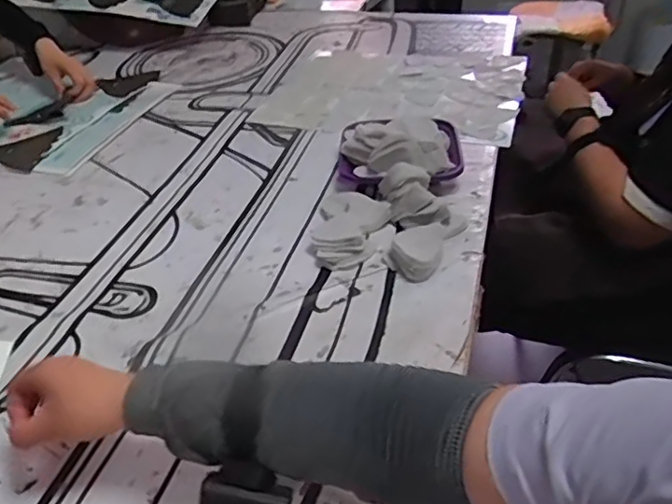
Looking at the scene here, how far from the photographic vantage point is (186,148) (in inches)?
39.22

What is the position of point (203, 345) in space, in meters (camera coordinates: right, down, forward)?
(-0.144, 0.103, 0.655)

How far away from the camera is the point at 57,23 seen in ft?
5.19

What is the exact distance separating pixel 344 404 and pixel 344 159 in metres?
0.48

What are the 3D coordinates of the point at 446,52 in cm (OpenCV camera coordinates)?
(20.9, -37.6, 113.1)

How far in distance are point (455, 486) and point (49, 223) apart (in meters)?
0.70

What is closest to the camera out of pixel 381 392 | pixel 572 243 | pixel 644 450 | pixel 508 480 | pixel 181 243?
pixel 644 450

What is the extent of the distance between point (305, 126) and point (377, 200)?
0.862 ft

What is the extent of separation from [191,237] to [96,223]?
14.4 cm

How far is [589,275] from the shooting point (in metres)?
0.96

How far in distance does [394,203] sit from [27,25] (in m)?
0.89

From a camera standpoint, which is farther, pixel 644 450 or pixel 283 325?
pixel 283 325

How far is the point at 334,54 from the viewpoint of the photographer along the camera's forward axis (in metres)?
1.17

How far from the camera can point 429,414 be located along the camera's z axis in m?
0.43

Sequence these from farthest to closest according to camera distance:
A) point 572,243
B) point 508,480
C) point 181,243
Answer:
point 572,243
point 181,243
point 508,480

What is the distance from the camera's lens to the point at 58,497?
1.739ft

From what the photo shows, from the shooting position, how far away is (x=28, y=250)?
810mm

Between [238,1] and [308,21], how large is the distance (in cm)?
18.4

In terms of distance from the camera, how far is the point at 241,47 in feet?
4.18

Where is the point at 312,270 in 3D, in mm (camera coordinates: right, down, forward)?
(-29, 22, 740)

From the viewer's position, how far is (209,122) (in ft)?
3.48

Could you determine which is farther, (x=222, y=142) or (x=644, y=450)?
(x=222, y=142)

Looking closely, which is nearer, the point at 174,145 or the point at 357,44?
the point at 174,145
